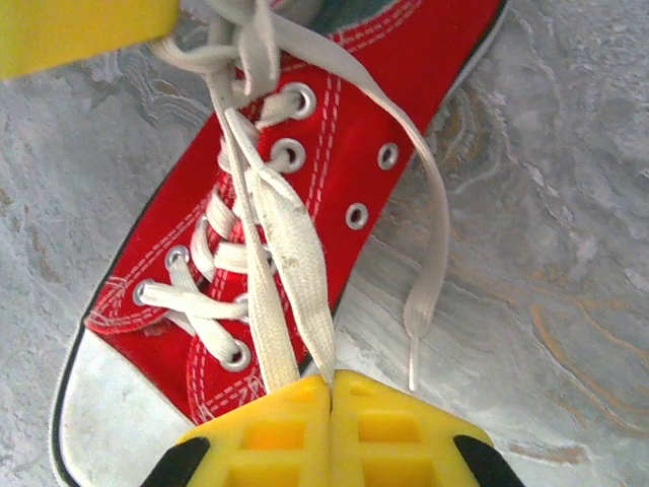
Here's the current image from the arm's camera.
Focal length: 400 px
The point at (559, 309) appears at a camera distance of 139 mm.
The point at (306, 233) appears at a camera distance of 96 mm.
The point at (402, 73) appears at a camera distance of 110 mm.
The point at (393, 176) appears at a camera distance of 124 mm.
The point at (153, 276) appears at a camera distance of 136 mm.
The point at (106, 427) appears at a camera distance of 126 mm.
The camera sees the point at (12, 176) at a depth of 207 mm.
